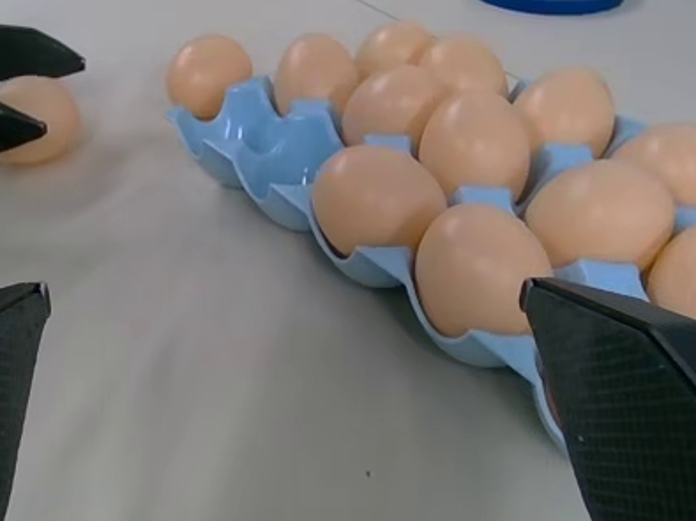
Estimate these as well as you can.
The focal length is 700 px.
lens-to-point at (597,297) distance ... 9.4cm
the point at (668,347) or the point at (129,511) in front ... the point at (668,347)
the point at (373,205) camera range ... 24.0cm
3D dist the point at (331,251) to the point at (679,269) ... 11.0cm
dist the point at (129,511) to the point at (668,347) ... 15.6cm
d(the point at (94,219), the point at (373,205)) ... 13.0cm
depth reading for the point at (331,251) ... 25.2cm
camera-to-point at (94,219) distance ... 29.4cm
